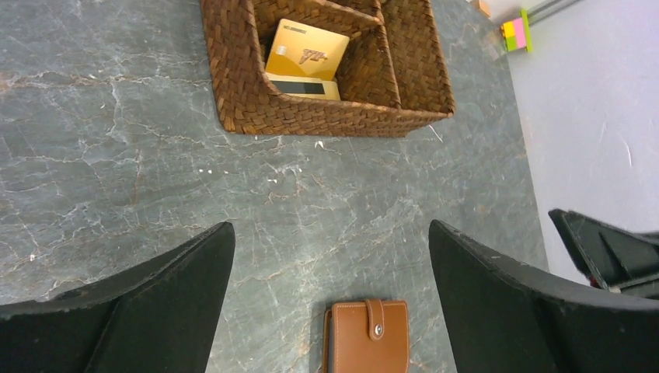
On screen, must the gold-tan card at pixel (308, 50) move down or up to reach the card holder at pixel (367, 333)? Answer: down
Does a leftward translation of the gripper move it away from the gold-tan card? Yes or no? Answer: no
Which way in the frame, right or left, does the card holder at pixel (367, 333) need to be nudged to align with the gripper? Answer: left
